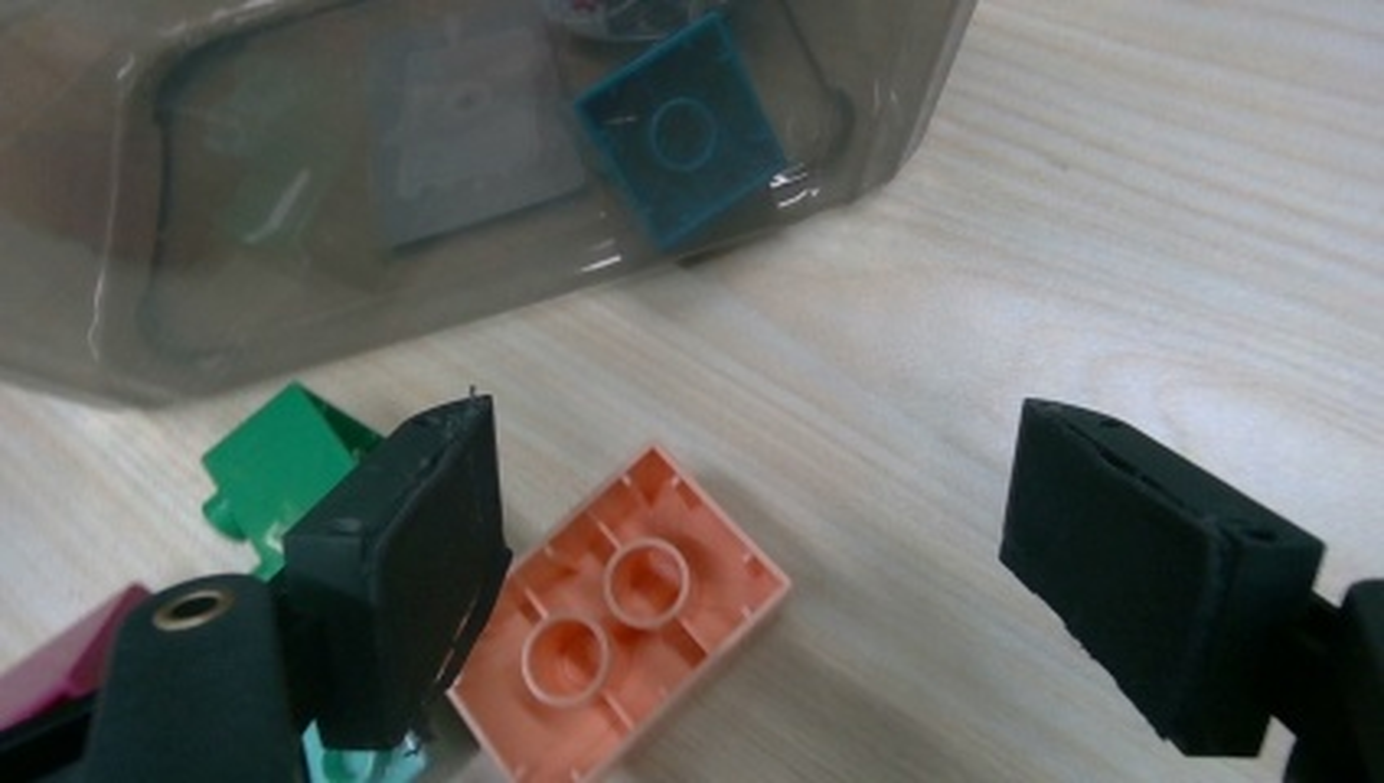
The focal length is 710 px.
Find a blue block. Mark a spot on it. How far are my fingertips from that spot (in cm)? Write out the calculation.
Where the fingertips would meet: pixel (746, 432), depth ≈ 11.2 cm
Blue block: pixel (674, 122), depth ≈ 13.4 cm
Forward = object depth - fingertip depth = 13.4 - 11.2 = 2.2 cm
Right of the fingertips ≈ -1.2 cm
Down from the fingertips ≈ -5.7 cm
Total distance = √(forward² + right² + down²) = √(2.2² + (-1.2)² + (-5.7)²) = 6.2 cm
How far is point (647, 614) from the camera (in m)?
0.107
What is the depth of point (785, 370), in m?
0.141
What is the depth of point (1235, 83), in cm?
15.3
